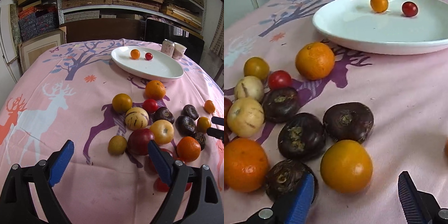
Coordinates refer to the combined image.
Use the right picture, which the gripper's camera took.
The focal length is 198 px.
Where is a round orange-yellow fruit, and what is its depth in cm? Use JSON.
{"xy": [346, 165], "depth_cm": 12.9}
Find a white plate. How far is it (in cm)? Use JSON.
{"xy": [387, 35], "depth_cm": 27.6}
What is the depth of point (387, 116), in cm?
18.9
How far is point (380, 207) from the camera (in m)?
0.134
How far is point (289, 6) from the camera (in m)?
0.457
